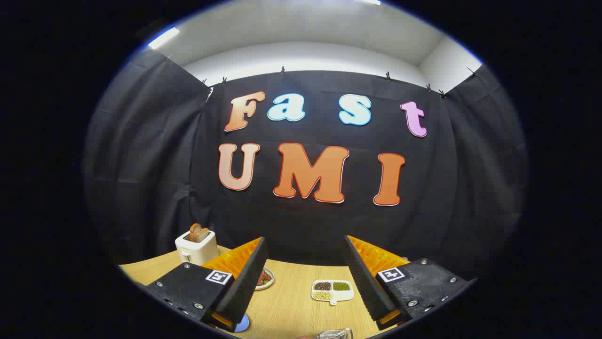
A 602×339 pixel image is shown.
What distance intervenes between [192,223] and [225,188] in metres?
0.46

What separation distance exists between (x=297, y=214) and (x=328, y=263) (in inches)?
14.86

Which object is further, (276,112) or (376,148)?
(276,112)

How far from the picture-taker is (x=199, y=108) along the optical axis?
0.90 metres

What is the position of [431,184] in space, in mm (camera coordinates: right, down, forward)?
(725, 56, 660)

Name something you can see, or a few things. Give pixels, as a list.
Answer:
- wooden table [291,301]
- pale ceiling [305,33]
- black cloth wall [141,165]
- ceiling strip light [163,38]

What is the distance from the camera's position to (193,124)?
883 millimetres

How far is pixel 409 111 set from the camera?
2.338ft

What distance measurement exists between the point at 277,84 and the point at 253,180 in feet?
2.47

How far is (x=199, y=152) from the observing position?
35.59 inches

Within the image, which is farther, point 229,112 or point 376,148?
point 229,112

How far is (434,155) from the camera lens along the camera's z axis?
0.67 metres

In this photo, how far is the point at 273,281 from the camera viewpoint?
1.505 feet

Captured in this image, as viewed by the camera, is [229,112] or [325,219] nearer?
[325,219]

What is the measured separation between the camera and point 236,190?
85.0 cm

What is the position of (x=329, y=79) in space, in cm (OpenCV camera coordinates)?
(15.8, -72.0, 81.0)

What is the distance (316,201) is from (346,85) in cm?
82.4

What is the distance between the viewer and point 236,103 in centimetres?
90.4
